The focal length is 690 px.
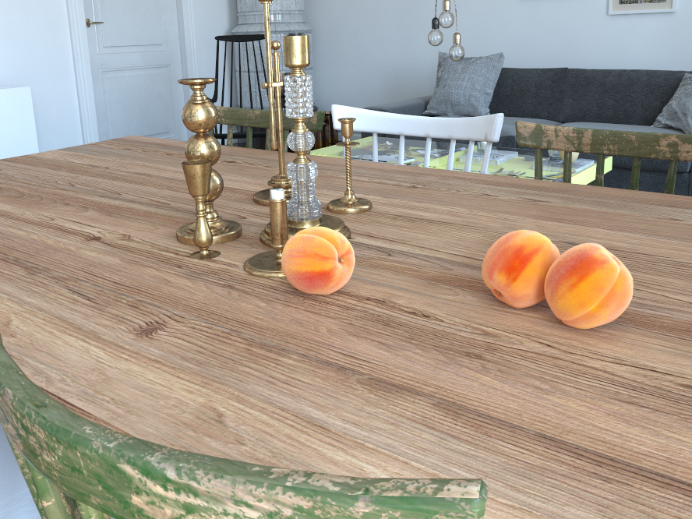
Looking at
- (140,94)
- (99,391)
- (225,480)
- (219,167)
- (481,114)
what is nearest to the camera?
(225,480)

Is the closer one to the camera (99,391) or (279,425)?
(279,425)

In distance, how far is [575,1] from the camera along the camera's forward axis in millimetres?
4716

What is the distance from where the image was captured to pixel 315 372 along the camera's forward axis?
65 centimetres

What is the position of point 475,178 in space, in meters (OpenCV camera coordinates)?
(0.27, -0.16, 1.39)

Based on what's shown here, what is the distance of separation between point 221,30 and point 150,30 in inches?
29.0

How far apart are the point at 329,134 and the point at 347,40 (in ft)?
2.81

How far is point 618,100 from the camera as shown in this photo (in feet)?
14.2

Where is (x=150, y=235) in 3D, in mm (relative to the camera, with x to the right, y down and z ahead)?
(-310, -39, 1098)

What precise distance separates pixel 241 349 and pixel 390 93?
5.43 metres

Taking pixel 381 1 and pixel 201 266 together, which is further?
pixel 381 1

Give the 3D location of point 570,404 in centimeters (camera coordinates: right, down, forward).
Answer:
(19, 12, 58)

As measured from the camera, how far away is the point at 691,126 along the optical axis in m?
3.80

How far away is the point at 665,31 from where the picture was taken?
14.5 ft

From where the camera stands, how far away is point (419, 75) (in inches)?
223

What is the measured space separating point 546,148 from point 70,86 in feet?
14.8

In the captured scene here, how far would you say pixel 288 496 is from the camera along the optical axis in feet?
1.09

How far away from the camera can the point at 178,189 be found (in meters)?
1.41

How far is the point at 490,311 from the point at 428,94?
5.12 meters

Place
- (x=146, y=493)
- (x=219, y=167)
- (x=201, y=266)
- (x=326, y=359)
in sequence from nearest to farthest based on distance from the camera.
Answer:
(x=146, y=493)
(x=326, y=359)
(x=201, y=266)
(x=219, y=167)

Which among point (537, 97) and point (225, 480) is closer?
point (225, 480)

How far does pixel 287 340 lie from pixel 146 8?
5433mm

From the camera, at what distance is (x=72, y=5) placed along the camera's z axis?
4884 millimetres
